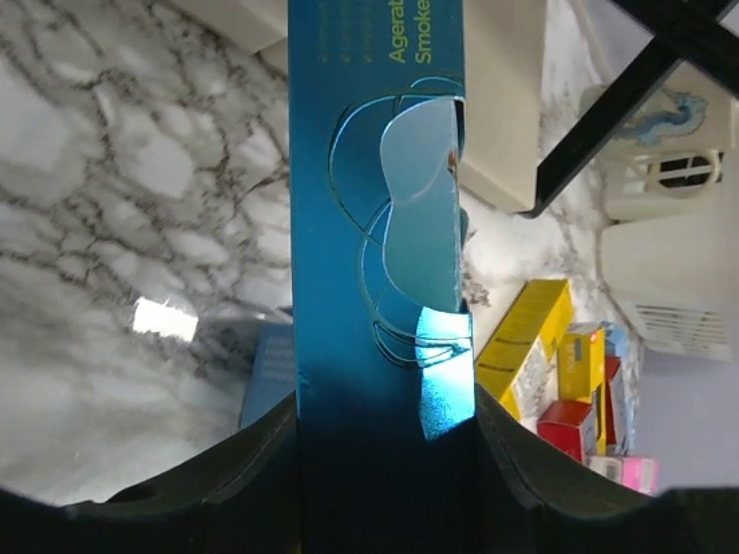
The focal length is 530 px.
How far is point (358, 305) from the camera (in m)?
0.113
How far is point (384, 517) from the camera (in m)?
0.111
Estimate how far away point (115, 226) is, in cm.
17.1
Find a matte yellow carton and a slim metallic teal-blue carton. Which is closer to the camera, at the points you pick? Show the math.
Matte yellow carton: at (513, 364), depth ≈ 36.4 cm
Slim metallic teal-blue carton: at (376, 67), depth ≈ 11.4 cm
Comparison: 11.4 < 36.4
Closer to the camera: slim metallic teal-blue carton
